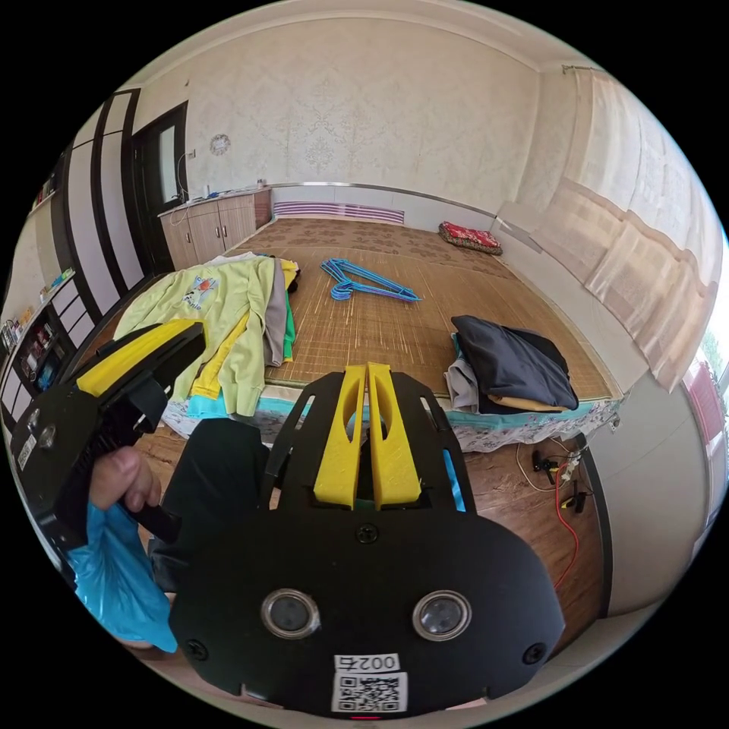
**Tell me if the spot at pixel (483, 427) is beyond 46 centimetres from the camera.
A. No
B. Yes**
B.

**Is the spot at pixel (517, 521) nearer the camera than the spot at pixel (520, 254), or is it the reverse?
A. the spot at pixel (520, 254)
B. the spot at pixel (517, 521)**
B.

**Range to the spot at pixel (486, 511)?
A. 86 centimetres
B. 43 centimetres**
A.

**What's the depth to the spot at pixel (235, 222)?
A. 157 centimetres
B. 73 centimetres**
A.

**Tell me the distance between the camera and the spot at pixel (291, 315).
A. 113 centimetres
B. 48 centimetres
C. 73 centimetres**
C.

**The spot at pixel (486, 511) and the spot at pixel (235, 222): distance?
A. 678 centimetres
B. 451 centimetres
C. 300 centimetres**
C.

